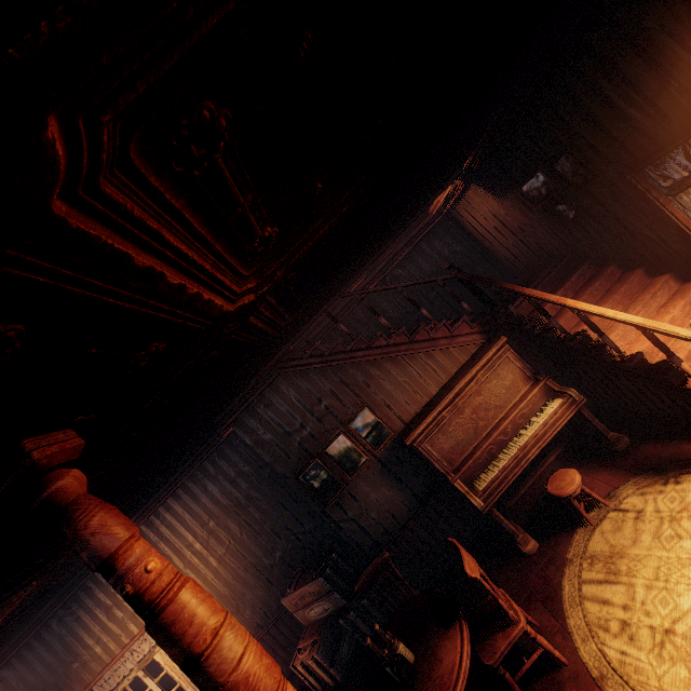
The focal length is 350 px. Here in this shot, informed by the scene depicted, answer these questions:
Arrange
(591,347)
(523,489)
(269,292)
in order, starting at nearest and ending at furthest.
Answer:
(269,292)
(591,347)
(523,489)

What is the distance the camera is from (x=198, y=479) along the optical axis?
250 inches

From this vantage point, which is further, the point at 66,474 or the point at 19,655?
the point at 19,655

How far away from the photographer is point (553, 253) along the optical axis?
5.40 meters

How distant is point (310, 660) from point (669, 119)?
755cm

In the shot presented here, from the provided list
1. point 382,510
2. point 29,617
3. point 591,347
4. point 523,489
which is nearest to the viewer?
point 591,347

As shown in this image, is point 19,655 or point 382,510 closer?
point 382,510

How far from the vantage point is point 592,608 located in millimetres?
3143

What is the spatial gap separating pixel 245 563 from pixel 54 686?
3865mm

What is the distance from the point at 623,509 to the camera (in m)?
3.62

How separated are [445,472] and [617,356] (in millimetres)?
2479

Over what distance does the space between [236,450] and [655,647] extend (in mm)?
5781

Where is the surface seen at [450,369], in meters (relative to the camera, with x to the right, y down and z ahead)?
(1.62, 0.37, 5.31)

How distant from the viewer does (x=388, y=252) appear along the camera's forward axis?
6.67m

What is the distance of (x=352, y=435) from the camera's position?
5.21 meters

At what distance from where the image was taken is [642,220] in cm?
395

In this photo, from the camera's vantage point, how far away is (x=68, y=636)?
241 inches

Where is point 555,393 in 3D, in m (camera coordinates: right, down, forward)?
(2.79, 0.64, 4.59)

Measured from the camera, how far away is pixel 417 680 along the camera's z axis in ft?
9.87

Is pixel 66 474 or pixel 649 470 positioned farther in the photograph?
pixel 649 470

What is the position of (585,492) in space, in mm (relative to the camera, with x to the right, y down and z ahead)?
(2647, 1624, 3807)

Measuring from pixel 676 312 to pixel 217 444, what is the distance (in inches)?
269

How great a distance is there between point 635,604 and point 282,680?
3.12m
